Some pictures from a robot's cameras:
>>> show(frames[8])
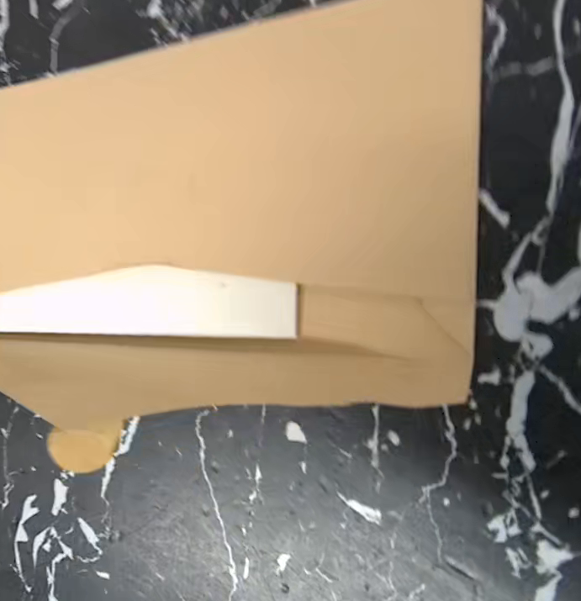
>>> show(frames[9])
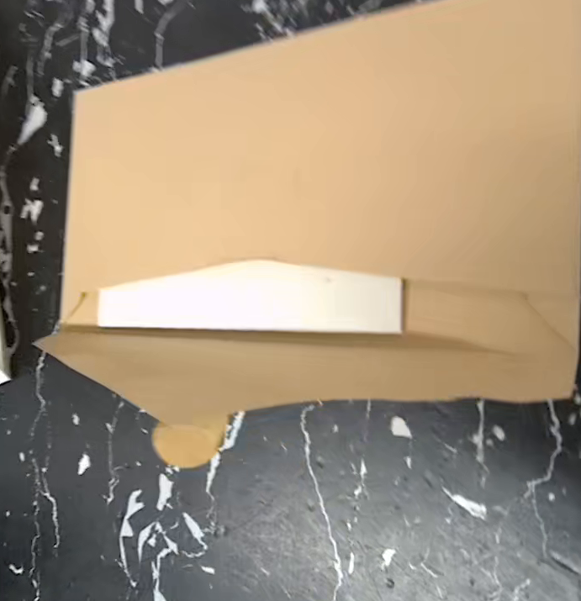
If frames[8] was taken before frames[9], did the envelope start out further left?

yes

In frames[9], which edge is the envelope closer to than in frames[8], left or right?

right

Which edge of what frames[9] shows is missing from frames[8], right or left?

left

